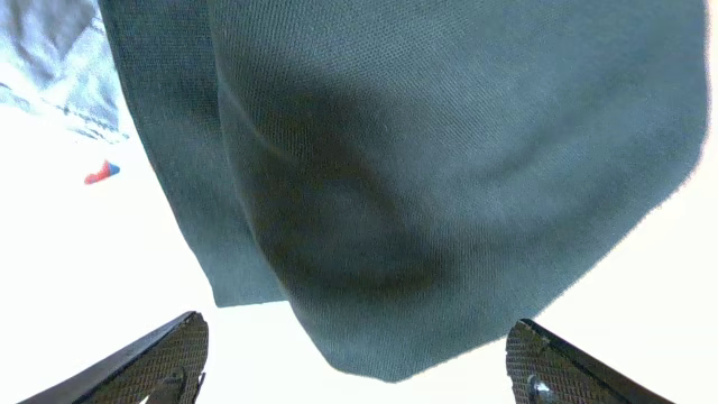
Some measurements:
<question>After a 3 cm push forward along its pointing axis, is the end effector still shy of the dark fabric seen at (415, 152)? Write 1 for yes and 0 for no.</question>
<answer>1</answer>
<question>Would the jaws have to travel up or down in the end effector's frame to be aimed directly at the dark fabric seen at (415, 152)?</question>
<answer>up</answer>
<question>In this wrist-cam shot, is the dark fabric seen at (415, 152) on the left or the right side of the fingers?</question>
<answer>right</answer>
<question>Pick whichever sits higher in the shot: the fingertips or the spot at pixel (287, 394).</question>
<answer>the fingertips</answer>
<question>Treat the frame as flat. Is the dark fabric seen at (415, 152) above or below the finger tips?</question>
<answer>above</answer>
